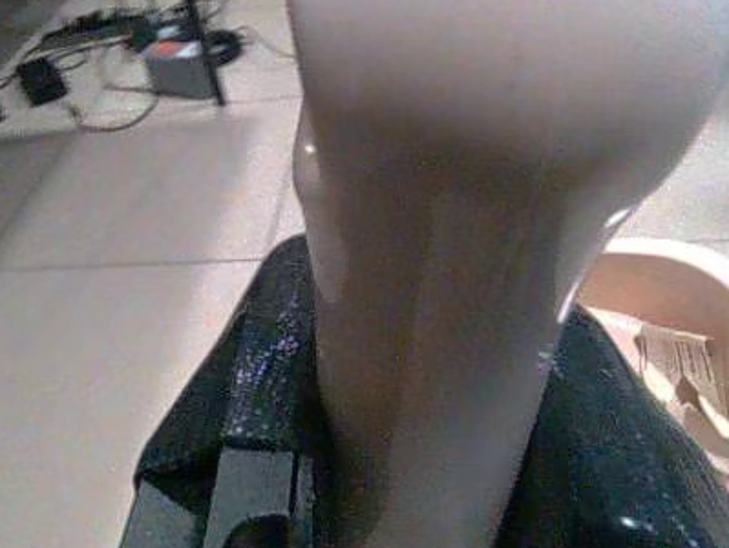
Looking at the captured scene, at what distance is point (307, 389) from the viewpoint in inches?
2.49

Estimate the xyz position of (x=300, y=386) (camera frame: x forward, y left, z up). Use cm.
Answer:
(6.3, 0.5, -0.9)

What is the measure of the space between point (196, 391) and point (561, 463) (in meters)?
0.031

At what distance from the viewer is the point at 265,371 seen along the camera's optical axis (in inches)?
2.49

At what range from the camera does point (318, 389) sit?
0.064 meters

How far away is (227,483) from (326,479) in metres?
0.011

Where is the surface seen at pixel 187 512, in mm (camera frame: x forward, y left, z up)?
(60, 14, -19)

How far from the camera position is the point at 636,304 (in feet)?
1.921

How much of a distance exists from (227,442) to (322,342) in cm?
1.1

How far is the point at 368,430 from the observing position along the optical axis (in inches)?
2.43

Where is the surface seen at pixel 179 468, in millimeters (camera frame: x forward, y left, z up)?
(60, 15, -16)

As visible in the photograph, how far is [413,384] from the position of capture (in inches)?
2.21

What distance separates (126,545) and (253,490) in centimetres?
1.2

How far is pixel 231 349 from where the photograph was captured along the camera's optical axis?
69mm

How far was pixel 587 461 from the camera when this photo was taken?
0.061m

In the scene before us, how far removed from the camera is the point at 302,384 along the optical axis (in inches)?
2.48
